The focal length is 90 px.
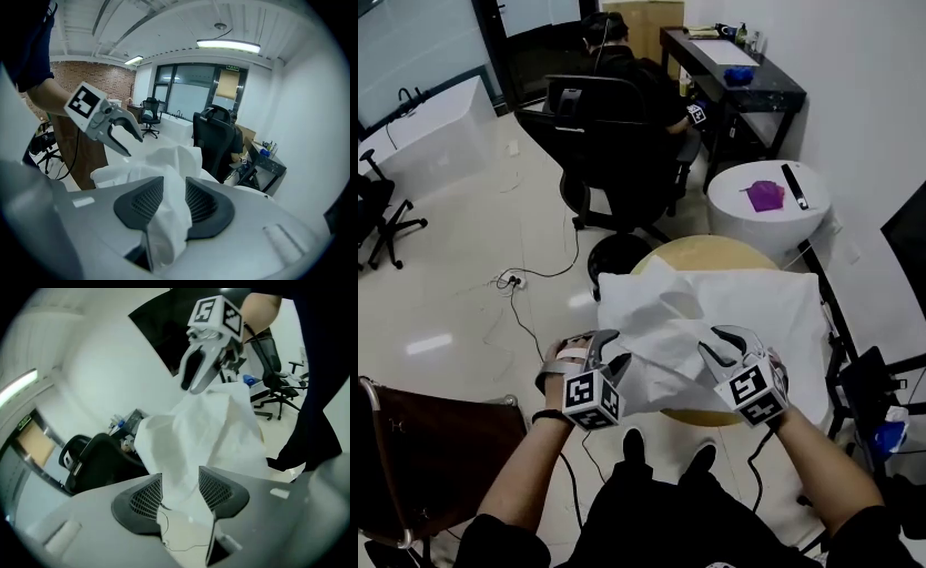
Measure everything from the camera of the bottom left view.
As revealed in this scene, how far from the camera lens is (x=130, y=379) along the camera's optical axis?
3.630 ft

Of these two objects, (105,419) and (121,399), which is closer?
(121,399)

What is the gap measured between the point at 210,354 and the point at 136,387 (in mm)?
1348

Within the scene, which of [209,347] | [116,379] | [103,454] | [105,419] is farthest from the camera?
[105,419]

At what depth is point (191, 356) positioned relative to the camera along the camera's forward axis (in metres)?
0.15

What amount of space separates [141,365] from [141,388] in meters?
0.34

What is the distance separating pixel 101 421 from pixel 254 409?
3.02 metres

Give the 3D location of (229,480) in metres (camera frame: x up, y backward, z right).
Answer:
(-0.050, -0.066, 0.050)

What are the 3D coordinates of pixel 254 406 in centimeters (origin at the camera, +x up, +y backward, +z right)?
(34.3, -108.5, 130.1)

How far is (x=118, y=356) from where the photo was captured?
2.889 feet

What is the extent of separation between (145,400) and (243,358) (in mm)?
1384

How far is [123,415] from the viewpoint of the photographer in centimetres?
157.4

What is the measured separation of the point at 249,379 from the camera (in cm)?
61.1

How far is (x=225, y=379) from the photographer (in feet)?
2.63

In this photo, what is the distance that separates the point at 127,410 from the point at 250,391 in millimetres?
2186

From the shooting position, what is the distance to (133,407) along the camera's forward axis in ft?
4.72

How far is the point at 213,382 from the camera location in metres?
1.08

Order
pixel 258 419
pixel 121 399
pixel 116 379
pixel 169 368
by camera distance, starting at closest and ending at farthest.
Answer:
pixel 169 368 < pixel 258 419 < pixel 116 379 < pixel 121 399

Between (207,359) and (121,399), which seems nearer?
(207,359)

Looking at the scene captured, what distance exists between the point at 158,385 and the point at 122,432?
0.86 metres

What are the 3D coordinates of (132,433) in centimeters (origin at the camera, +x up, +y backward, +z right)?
(-8.0, -119.6, -61.1)

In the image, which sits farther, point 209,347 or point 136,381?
point 136,381

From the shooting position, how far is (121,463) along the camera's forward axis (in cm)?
57.2
